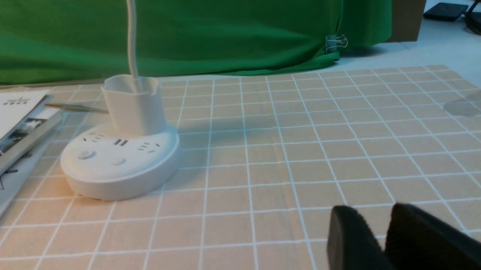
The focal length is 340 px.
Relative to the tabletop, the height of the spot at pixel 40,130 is 2.7 cm.
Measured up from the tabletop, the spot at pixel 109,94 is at 8.2 cm.
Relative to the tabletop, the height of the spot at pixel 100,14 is 11.5 cm.
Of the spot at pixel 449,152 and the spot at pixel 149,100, the spot at pixel 149,100 is higher.
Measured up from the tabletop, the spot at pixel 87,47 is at 5.9 cm.
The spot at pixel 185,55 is 3.5 cm above the tabletop.
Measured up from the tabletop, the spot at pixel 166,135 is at 3.1 cm.
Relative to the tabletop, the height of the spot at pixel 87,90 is 0.0 cm.
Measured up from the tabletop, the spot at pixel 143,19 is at 10.1 cm.
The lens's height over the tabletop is 25.6 cm.
